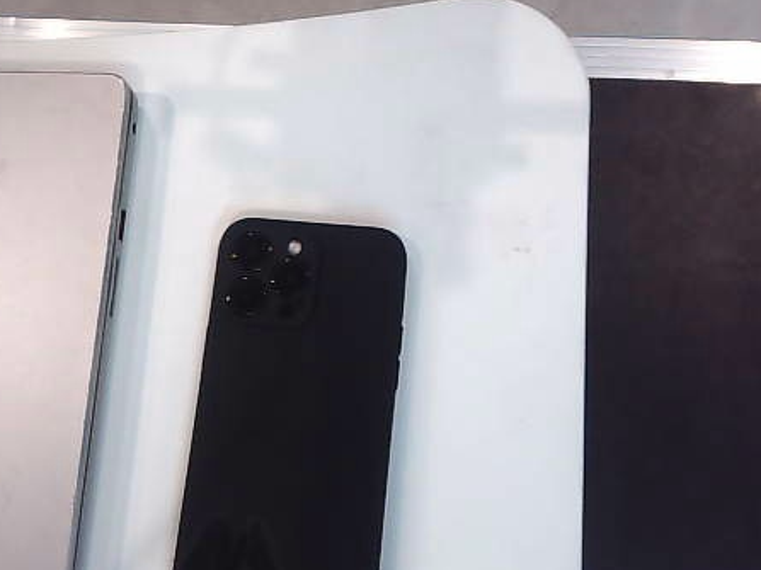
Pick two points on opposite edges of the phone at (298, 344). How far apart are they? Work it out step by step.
Physical size: about 13.5 cm
Endpoints: (277, 565), (310, 223)
Apparent size = sqrt((310 - 277)^2 + (565 - 223)^2) = 344 px
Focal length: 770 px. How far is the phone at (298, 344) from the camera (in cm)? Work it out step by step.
Distance = focal length * physical size / apparent size = 770 * 13.5 / 344 = 30.2 cm
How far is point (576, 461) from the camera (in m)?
0.30
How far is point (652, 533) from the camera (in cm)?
43.8
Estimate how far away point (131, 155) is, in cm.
34.6
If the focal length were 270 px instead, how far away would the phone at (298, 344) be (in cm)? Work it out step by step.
Distance = focal length * physical size / apparent size = 270 * 13.5 / 344 = 10.6 cm
